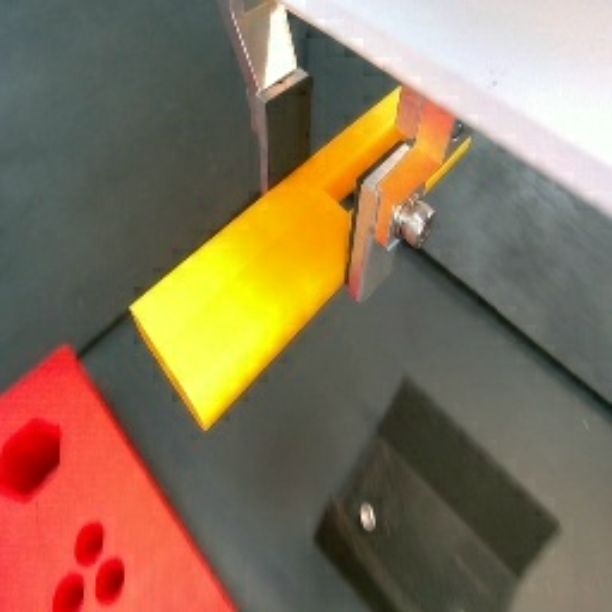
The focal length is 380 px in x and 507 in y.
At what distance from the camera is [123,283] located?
0.317m

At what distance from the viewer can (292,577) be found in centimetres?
24.8

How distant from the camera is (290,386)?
308mm

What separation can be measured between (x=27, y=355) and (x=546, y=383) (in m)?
0.425

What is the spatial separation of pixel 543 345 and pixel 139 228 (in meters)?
0.363

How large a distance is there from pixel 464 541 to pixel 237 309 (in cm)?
22.4

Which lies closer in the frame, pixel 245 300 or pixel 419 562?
pixel 245 300

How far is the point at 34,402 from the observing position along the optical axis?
0.236m

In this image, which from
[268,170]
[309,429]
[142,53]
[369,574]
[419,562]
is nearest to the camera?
[268,170]

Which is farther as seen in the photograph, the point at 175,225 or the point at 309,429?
the point at 175,225

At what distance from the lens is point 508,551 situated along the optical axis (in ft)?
0.825

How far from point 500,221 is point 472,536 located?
0.682ft

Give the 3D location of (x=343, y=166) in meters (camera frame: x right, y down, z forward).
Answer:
(0.019, -0.047, 0.165)

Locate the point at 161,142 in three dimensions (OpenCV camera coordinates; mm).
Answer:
(-122, -110, 329)

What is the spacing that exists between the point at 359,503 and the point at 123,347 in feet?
0.695

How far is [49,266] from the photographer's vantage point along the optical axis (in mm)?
284

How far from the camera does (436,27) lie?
7.0 centimetres

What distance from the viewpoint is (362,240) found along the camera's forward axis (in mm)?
122

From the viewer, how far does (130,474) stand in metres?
0.221

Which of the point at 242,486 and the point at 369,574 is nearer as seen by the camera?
the point at 369,574

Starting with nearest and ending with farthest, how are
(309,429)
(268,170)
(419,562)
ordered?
(268,170), (419,562), (309,429)

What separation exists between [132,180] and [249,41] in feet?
0.751

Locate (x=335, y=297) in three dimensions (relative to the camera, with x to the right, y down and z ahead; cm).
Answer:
(3.4, -0.8, 35.0)
